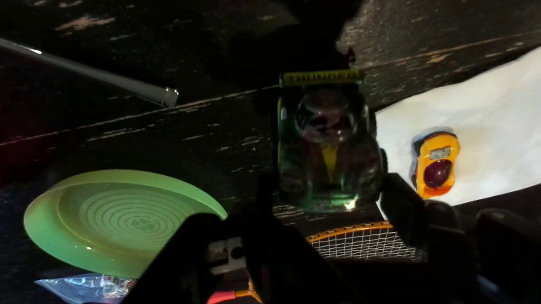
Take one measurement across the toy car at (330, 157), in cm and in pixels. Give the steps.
Actual size ≈ 7.4 cm
Edges: (326, 71), (334, 211)
Size in pixels = sqrt((334 - 326)^2 + (211 - 71)^2) = 140 px
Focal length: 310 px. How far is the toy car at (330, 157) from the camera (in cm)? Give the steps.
Depth = focal length * actual size / size in pixels = 310 * 7.4 / 140 = 16.4 cm
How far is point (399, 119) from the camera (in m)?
0.226
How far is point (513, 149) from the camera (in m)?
0.257
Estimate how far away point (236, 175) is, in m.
0.266
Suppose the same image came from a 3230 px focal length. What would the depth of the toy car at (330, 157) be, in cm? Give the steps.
Depth = focal length * actual size / size in pixels = 3230 * 7.4 / 140 = 170.7 cm
